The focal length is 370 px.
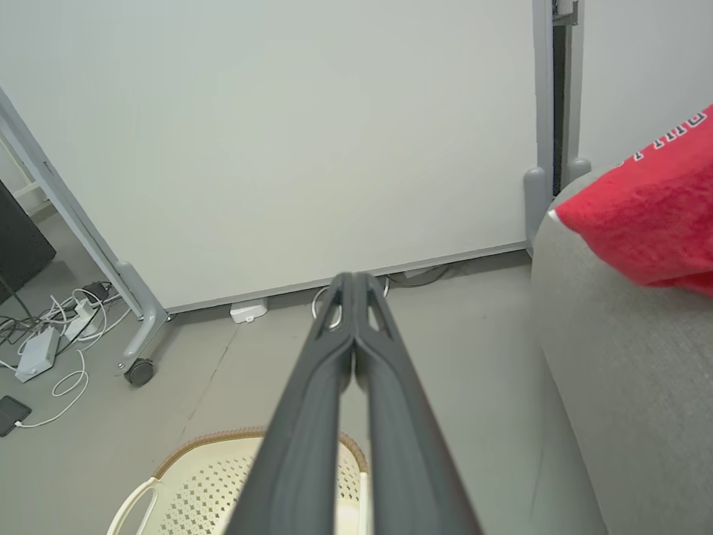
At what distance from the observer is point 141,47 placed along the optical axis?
61.0 centimetres

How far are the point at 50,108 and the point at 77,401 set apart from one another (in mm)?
681

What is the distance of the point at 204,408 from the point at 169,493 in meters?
0.283

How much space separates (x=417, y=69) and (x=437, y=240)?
34.2cm

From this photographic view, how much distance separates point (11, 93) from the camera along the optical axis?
0.667 metres

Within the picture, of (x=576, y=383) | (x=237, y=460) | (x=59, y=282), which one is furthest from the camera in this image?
(x=59, y=282)

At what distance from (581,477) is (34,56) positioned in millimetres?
1116

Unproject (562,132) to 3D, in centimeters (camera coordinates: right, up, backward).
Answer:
(37.7, 24.7, -65.3)

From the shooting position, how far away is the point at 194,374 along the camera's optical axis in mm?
845

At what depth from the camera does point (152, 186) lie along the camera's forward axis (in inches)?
30.12

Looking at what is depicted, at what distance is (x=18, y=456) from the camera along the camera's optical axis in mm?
783

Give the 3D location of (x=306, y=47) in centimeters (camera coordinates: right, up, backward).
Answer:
(-8.4, 36.6, -59.5)

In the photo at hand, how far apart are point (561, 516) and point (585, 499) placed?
3.8 cm

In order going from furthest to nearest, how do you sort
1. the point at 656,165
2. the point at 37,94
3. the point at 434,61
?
the point at 37,94 > the point at 434,61 > the point at 656,165

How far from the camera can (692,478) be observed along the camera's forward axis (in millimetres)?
197

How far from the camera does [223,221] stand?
803 millimetres

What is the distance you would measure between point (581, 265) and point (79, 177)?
3.064 ft

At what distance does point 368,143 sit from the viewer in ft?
2.235

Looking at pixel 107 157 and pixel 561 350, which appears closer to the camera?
pixel 561 350

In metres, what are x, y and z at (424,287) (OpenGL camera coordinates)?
(0.163, -0.048, -0.871)

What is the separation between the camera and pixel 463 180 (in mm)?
711

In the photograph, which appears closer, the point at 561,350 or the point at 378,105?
the point at 561,350

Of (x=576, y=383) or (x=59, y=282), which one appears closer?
(x=576, y=383)
